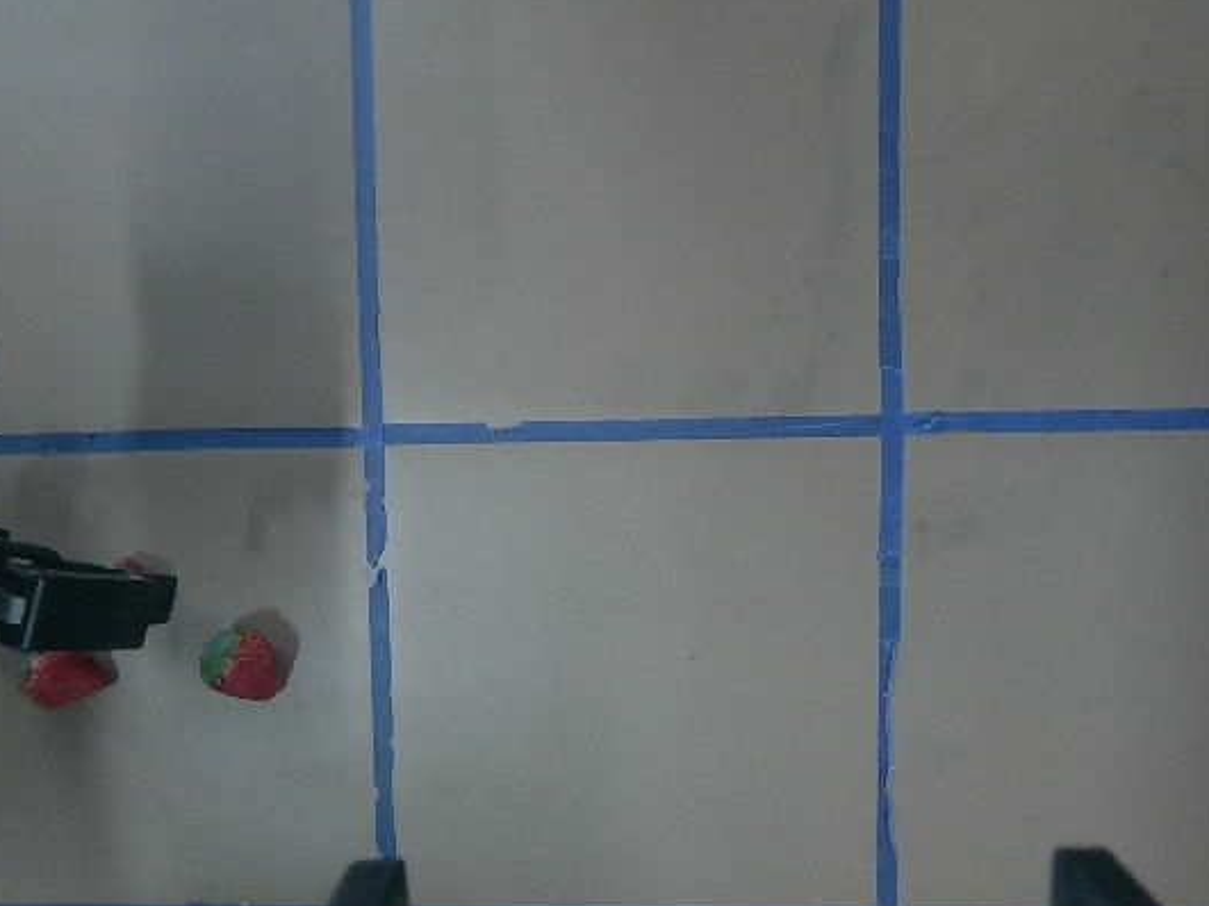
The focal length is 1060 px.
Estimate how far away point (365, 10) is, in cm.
48.3
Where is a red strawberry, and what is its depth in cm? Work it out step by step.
Pixel: (242, 668)
Edge pixels: (200, 658), (281, 670)
Size in the image = √((281 − 200)² + (670 − 658)²) = 82 px
Physical size ≈ 3.6 cm
Distance = focal length × physical size ÷ size in the image = 1060 × 3.6 ÷ 82 = 46.5 cm
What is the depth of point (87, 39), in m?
0.49
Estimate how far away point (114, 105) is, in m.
0.49
